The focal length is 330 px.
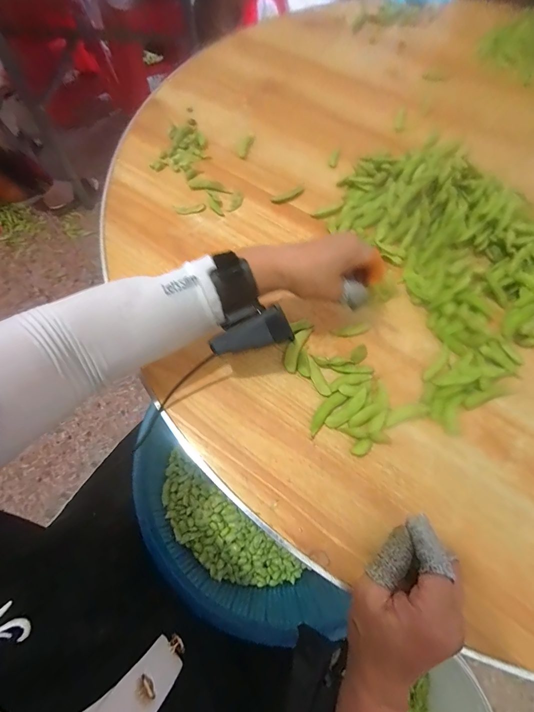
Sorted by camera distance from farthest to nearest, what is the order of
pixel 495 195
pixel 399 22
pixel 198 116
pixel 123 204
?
pixel 399 22 > pixel 198 116 > pixel 123 204 > pixel 495 195

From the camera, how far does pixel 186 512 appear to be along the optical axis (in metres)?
0.468

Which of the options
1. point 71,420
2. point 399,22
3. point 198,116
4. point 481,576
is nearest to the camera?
point 481,576

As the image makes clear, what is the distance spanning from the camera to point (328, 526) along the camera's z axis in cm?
29.8

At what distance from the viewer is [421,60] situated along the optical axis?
0.665 m

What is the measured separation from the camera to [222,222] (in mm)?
449

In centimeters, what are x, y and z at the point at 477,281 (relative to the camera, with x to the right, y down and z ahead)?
(25.1, -8.8, 39.5)

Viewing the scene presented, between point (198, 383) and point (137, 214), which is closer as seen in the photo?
point (198, 383)

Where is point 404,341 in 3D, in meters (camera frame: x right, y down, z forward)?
(0.155, -0.016, 0.375)

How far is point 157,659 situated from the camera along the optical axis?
225 millimetres

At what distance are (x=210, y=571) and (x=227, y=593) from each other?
36mm

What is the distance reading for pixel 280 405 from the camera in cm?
34.2

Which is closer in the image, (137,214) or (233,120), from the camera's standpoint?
(137,214)

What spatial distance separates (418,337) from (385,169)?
242mm

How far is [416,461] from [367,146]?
20.46 inches

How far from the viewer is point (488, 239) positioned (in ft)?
1.362

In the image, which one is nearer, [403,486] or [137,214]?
[403,486]

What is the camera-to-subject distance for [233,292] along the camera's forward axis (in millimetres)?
290

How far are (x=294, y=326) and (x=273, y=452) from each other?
0.140 m

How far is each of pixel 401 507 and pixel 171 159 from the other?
544 mm

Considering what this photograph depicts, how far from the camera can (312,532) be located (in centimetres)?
29.5

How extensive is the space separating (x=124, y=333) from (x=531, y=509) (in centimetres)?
39.5

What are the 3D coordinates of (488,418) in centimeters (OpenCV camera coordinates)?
(22.7, 6.4, 34.0)
